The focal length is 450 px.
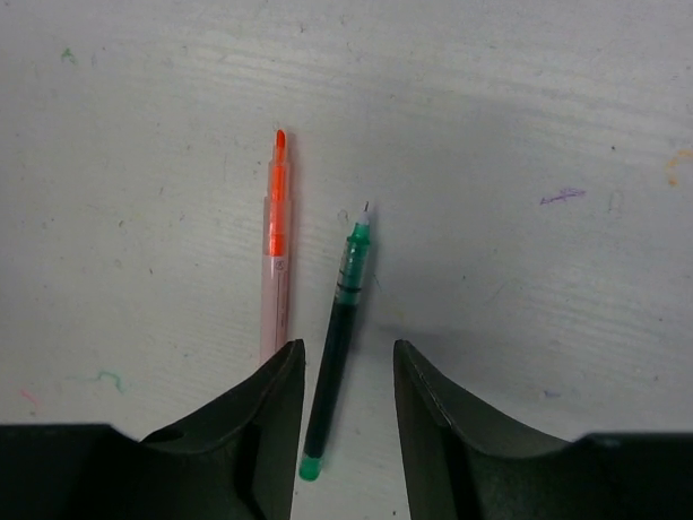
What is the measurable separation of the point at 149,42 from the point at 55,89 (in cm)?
5.1

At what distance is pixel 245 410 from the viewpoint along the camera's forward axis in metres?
0.09

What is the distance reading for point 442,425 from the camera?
3.10 inches

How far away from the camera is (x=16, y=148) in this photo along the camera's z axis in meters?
0.20

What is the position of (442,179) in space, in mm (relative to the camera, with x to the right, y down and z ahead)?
(33, -27, 151)

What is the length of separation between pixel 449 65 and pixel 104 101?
13.6 centimetres

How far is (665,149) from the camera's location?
5.16 inches

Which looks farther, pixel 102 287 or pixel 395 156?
pixel 102 287

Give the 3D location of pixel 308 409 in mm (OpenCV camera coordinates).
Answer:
(-16, 64, 190)

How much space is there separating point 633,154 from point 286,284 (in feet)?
0.41

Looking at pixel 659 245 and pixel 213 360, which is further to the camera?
pixel 213 360

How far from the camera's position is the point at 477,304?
15.9cm

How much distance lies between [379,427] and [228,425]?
119 millimetres

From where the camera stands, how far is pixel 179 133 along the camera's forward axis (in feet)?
0.57

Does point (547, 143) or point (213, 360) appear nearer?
point (547, 143)

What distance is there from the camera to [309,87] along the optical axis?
0.16 metres

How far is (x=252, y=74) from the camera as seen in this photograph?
16.0 cm

